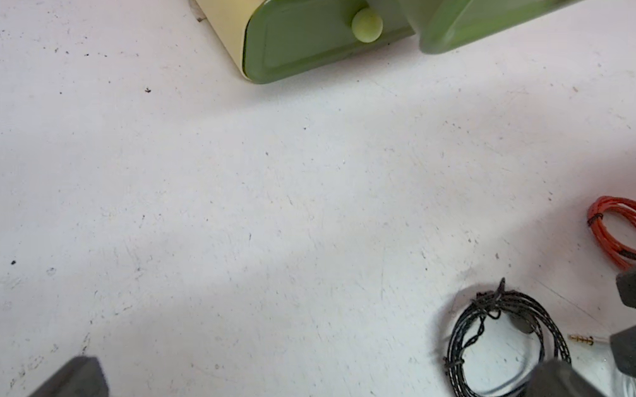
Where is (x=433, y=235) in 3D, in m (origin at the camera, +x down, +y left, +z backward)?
(0.021, -0.078, -0.287)

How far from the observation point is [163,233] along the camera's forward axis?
0.25 meters

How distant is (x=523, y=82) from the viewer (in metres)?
0.39

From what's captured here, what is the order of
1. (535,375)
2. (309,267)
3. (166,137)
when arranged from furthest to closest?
(166,137)
(309,267)
(535,375)

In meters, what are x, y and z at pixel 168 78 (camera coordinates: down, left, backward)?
(-0.083, 0.109, -0.304)

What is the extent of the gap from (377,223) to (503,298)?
0.284 feet

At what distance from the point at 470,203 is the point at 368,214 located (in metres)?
0.08

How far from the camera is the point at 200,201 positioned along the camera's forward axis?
264 mm

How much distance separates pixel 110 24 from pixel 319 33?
16.2 cm

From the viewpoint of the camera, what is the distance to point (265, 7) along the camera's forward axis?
0.26 meters

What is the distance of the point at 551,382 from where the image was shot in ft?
0.31

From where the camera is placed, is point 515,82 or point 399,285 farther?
point 515,82

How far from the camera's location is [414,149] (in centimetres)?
32.0

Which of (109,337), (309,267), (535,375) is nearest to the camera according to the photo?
(535,375)

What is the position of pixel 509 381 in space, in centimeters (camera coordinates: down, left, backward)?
(9.5, -10.9, -25.1)

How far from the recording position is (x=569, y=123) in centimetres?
37.3

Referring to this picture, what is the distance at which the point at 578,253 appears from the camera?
30.4 centimetres

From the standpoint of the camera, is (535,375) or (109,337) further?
(109,337)

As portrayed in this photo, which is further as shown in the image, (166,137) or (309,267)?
(166,137)

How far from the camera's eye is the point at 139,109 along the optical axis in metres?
0.29

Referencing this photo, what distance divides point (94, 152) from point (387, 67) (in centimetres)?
23.5

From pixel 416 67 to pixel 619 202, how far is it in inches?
7.42

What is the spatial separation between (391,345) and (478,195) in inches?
5.01
